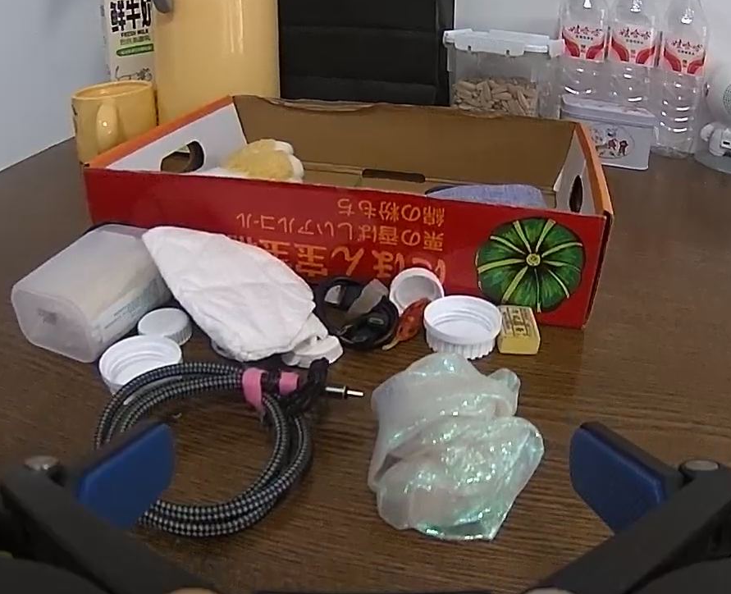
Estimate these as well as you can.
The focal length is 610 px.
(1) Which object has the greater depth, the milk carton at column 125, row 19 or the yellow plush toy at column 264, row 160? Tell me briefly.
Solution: The milk carton is more distant.
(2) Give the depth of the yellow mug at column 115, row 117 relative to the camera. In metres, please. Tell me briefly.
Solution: Somewhere near 0.554m.
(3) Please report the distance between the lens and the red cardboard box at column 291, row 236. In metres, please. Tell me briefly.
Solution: The depth is 0.350m.
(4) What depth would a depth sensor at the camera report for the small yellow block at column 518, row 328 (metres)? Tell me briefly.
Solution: 0.315m from the camera.
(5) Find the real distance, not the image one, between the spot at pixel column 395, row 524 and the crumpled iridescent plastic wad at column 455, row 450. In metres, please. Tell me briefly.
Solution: Somewhere around 0.038m.
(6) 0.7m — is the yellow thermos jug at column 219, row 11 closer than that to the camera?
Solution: yes
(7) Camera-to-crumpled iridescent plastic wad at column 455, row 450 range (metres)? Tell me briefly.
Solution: Estimated at 0.200m.
